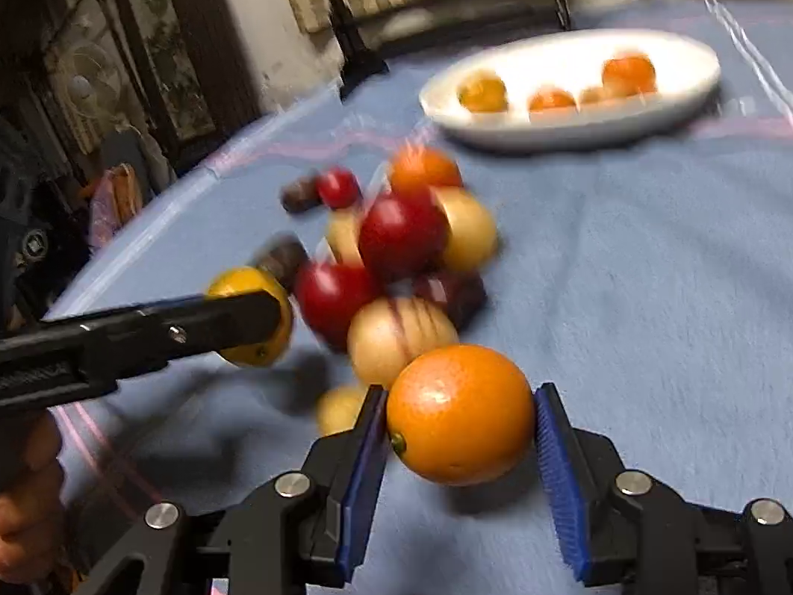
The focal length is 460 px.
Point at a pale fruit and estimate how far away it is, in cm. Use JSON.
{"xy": [340, 407], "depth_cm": 15.5}
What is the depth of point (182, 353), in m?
0.123
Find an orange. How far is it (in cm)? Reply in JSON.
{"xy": [461, 405], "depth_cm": 10.5}
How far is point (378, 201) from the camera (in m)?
0.196
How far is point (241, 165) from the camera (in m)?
0.513
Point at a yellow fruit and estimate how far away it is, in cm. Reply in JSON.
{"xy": [274, 347], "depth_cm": 16.1}
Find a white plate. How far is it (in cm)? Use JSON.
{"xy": [568, 60], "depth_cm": 43.7}
